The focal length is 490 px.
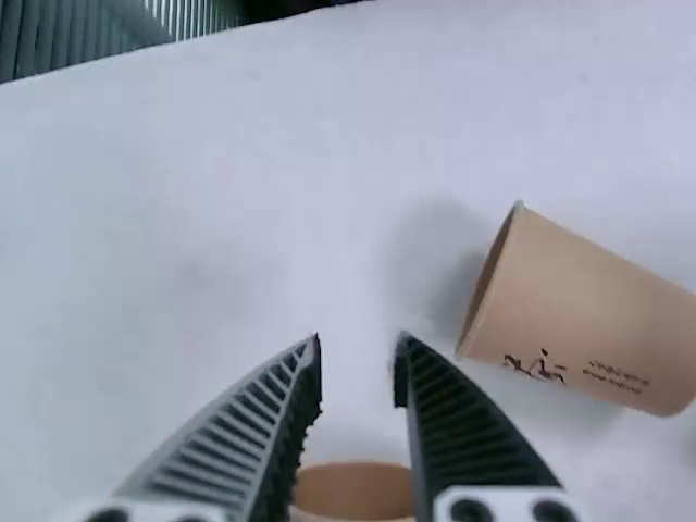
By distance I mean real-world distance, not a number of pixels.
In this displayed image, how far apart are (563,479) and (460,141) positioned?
0.182 metres

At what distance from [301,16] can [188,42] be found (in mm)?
84

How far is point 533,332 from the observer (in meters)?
0.194

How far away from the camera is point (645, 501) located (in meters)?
0.224

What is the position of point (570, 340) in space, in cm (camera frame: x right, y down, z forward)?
(8.6, 3.0, 19.2)

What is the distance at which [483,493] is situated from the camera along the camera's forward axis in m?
0.075

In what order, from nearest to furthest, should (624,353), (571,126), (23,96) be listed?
1. (624,353)
2. (571,126)
3. (23,96)

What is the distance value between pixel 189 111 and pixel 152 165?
0.146 feet

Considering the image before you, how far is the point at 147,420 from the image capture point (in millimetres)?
290

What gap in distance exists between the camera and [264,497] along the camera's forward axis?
3.32 inches

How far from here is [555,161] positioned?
265 millimetres

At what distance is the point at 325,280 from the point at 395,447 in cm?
9.7

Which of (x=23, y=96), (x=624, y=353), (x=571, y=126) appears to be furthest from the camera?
(x=23, y=96)

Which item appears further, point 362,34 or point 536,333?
point 362,34

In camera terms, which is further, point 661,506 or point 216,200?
point 216,200

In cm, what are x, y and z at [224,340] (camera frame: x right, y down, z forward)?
(-7.3, 4.5, 28.8)

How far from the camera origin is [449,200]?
0.898 feet

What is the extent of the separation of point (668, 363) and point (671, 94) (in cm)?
15.3

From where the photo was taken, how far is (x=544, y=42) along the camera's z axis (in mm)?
282

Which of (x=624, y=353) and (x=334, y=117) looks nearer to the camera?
(x=624, y=353)

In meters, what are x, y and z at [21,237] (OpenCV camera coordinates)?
(-0.234, -0.019, 0.351)

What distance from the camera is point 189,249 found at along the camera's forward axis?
308 mm

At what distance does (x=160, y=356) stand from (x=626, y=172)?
0.281 meters
